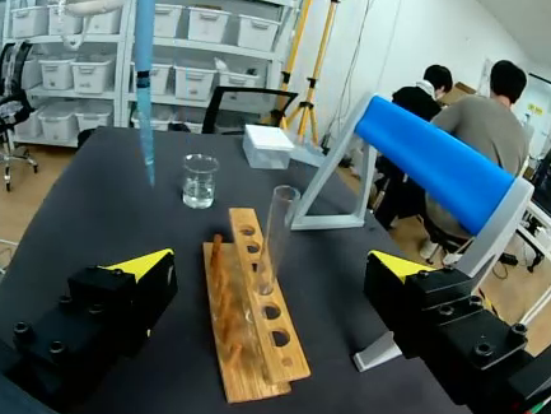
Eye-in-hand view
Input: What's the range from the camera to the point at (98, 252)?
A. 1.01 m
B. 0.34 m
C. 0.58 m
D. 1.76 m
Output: B
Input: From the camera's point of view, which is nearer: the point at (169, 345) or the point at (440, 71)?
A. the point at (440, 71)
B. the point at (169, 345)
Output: B
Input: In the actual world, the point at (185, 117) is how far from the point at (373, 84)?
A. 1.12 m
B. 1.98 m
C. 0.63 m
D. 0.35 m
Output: B
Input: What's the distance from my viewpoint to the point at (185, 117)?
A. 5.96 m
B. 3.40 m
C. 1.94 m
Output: C
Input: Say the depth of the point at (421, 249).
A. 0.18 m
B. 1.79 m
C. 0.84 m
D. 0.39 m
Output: B
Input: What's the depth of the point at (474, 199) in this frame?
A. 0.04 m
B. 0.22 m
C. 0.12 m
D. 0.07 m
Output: B
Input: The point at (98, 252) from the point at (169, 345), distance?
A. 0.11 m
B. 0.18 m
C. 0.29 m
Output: B
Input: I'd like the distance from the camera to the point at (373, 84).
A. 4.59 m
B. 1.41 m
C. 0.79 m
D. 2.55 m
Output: D
